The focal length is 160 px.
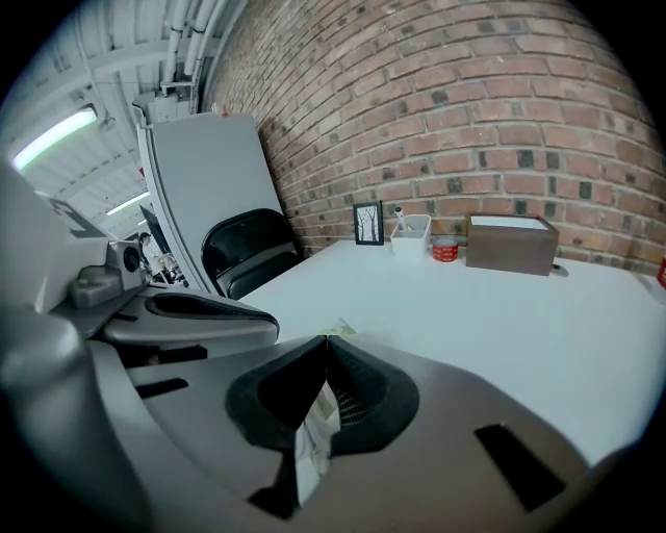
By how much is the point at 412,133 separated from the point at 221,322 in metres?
0.536

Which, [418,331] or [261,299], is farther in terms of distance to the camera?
[261,299]

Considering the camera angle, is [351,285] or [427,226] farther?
[427,226]

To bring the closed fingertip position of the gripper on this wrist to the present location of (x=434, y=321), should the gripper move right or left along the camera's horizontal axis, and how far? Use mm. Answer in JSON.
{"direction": "right", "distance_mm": 169}

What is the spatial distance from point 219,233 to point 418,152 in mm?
740

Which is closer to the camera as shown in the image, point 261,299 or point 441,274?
point 441,274

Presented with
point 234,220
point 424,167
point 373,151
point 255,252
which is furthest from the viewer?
point 255,252

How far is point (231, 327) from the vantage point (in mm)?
80

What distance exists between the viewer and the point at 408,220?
1.457 feet

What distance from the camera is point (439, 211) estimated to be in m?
0.382

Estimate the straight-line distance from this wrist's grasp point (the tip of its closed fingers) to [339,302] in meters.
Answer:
0.219

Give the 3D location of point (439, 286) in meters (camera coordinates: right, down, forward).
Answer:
(0.214, 0.050, 0.270)

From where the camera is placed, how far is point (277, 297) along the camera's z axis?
0.406 m

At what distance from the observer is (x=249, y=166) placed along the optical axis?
62.9cm

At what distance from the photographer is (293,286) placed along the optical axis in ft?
1.421

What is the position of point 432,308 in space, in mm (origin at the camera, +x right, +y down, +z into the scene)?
(172, 80, 232)

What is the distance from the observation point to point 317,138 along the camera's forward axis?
1.714 feet

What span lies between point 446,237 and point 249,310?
20.00 inches

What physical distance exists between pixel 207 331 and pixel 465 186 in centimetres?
52.7

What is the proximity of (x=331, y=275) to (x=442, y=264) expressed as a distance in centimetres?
28.6

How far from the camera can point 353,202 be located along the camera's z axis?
56.7 centimetres

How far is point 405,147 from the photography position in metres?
0.357

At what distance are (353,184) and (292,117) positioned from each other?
43.1 cm

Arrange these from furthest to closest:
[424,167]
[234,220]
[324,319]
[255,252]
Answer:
[255,252]
[234,220]
[424,167]
[324,319]

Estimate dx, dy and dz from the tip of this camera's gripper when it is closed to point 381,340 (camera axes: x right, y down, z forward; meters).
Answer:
(0.083, 0.065, 0.106)

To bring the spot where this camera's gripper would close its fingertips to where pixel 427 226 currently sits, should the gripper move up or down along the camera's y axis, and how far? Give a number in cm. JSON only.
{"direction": "up", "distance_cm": 15.3}

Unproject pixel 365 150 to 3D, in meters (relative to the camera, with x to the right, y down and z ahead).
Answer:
(0.113, -0.356, 0.436)
